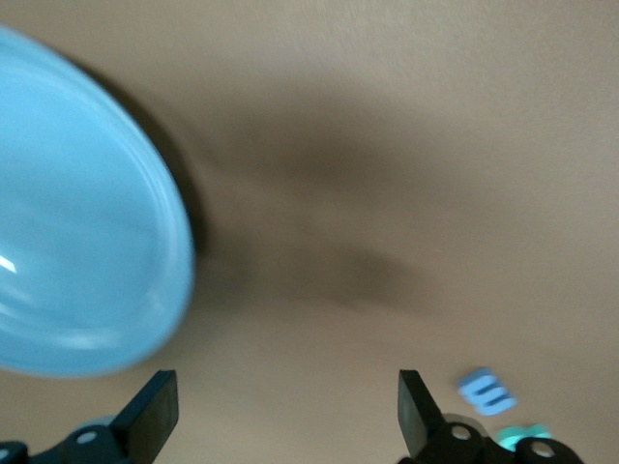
From where this photo was taken, how far away is the blue plate at pixel [78, 251]?
(A) 46.6 centimetres
(B) 21.8 centimetres

(B)

Next: depth of the spot at [177, 430] minus depth of the spot at [62, 73].
(A) 12.1 centimetres
(B) 7.5 centimetres

(A)

From the spot at [213, 433], how far is the blue plate at pixel [78, 251]?
(A) 55.8 centimetres
(B) 17.2 centimetres
(C) 31.0 centimetres

(B)

which one closer to camera, the spot at [190, 306] or the spot at [541, 86]?
(A) the spot at [541, 86]
(B) the spot at [190, 306]

(A)

the depth at the spot at [213, 433]?
(A) 133.7 centimetres
(B) 13.5 centimetres
(C) 62.3 centimetres
(D) 29.0 centimetres

(D)

Tell me the distance from the viewpoint to the spot at [38, 139].
(A) 33.1 centimetres
(B) 11.2 centimetres
(C) 57.0 centimetres
(D) 19.2 centimetres

(D)

